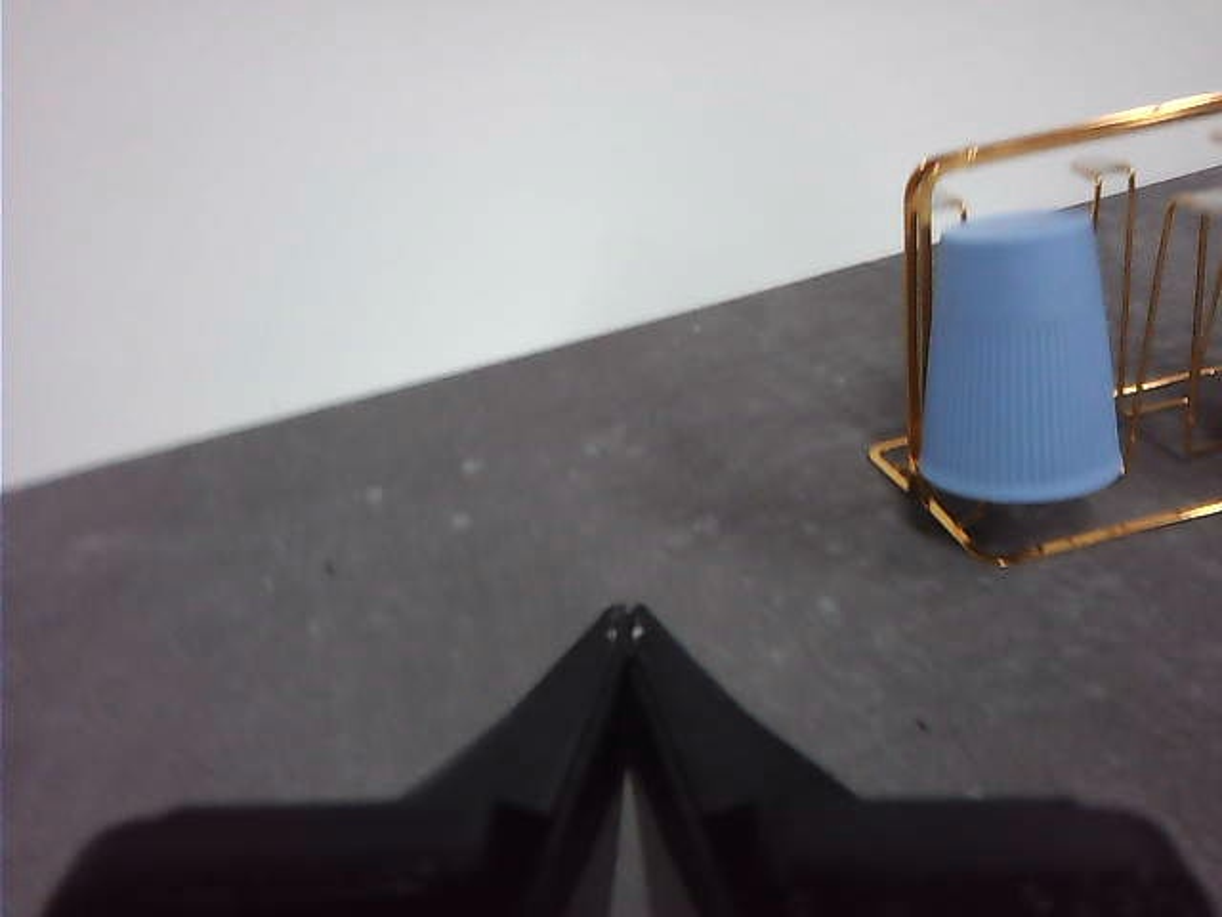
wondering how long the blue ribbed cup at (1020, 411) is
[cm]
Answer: Approx. 11.7 cm
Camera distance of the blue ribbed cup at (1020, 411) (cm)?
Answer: Approx. 34.9 cm
